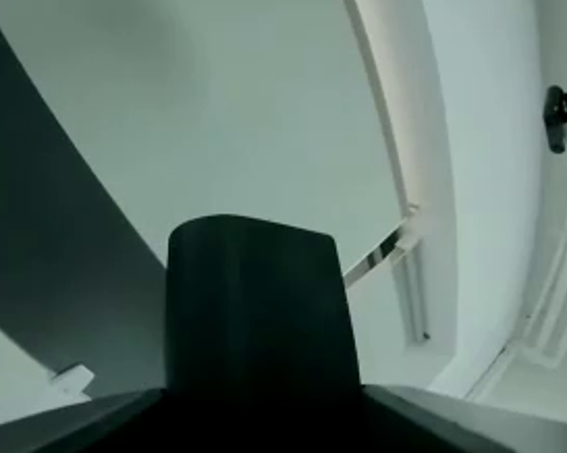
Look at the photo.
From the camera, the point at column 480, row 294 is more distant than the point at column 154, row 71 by 0.74m.
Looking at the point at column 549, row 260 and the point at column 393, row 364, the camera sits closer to the point at column 393, row 364.
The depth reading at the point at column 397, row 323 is 1.27m.
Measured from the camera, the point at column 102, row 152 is 0.48m away.
